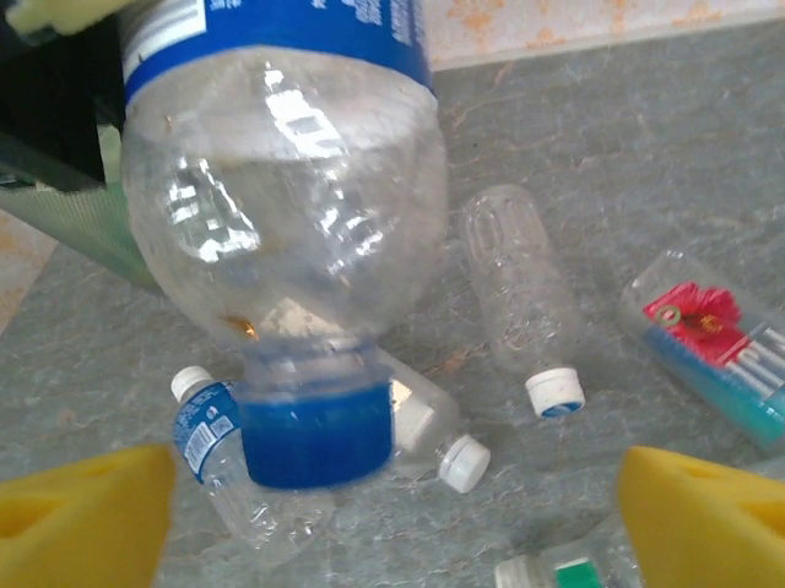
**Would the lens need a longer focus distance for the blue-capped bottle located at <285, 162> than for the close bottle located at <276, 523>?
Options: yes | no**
no

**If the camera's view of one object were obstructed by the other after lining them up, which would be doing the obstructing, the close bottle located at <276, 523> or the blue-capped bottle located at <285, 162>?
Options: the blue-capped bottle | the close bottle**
the blue-capped bottle

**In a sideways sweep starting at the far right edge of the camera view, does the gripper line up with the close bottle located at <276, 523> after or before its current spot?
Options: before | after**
after

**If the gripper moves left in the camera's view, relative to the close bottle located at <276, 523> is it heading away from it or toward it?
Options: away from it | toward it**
toward it

